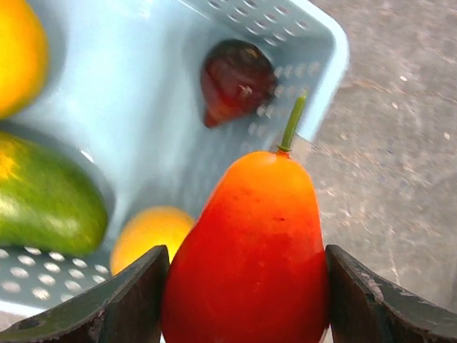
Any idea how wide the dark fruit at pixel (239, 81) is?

5 cm

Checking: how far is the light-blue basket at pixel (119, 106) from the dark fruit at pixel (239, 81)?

8 cm

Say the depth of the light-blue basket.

24 cm

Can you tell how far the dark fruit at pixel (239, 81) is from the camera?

23 cm

